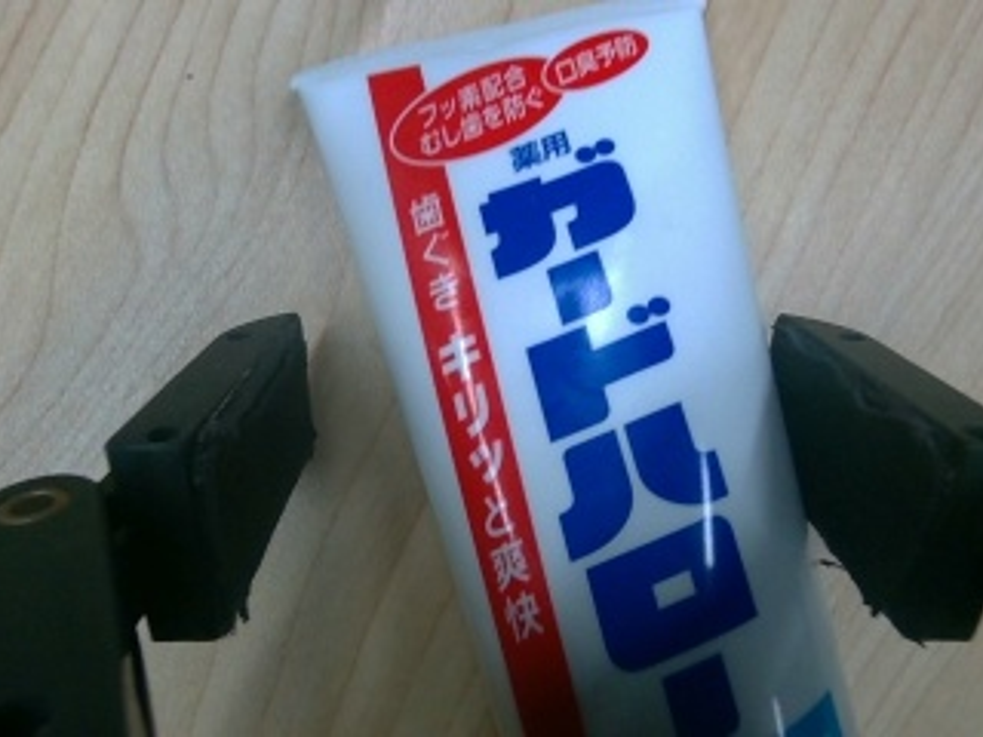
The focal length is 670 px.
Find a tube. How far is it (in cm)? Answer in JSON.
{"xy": [588, 416], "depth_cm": 8.3}
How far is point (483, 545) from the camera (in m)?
0.09
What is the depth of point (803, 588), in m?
0.08
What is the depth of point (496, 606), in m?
0.09
